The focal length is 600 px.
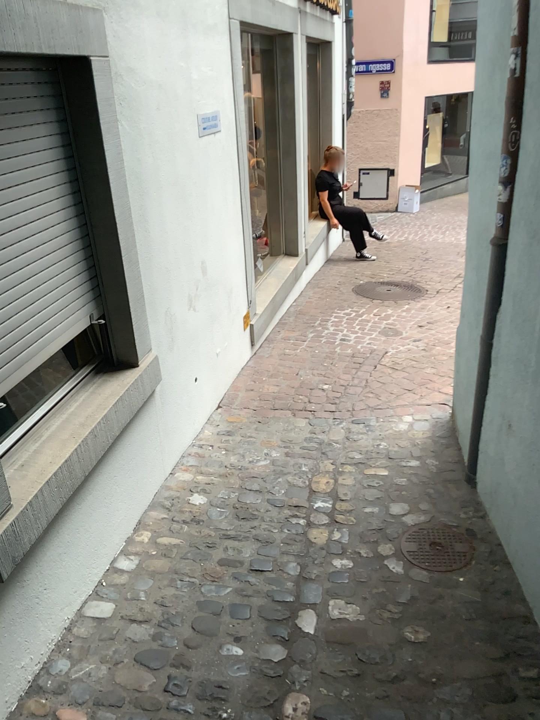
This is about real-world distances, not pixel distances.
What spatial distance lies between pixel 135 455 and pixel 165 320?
0.64 meters

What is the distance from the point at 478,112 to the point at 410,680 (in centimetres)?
207

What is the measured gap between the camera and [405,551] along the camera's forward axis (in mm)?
2348

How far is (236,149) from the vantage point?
3816mm

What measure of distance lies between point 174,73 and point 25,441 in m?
1.79

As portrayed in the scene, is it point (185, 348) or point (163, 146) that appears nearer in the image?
point (163, 146)

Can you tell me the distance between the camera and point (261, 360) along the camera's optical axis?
4.31 meters

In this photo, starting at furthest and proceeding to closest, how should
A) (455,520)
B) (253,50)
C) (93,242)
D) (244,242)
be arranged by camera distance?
(253,50)
(244,242)
(455,520)
(93,242)

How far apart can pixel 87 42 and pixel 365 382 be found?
2578 mm

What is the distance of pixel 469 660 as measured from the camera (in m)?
1.84

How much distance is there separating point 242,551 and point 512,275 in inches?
57.7

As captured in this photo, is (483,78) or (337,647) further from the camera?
(483,78)

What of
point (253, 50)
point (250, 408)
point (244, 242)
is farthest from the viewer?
point (253, 50)

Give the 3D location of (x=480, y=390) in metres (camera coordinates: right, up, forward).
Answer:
(0.90, -0.16, 2.53)

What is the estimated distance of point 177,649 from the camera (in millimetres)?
1930

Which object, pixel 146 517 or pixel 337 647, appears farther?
pixel 146 517

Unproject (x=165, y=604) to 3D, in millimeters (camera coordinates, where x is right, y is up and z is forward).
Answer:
(-363, -891, 2109)

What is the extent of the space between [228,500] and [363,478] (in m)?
0.66

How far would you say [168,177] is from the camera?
2.74 metres

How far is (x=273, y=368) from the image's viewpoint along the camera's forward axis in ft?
13.6

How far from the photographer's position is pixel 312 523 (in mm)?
2561

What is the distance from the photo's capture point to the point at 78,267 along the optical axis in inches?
86.1

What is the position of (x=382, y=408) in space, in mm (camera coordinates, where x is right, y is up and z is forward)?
(671, -328, 3525)
